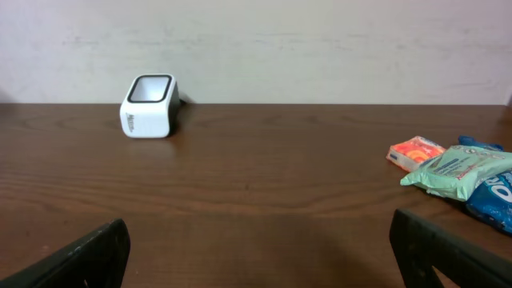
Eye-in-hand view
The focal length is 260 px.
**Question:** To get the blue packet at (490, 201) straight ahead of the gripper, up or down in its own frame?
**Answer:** down

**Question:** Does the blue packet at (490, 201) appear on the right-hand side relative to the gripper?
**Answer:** yep

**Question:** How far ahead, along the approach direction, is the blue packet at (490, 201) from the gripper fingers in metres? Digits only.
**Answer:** 0.176

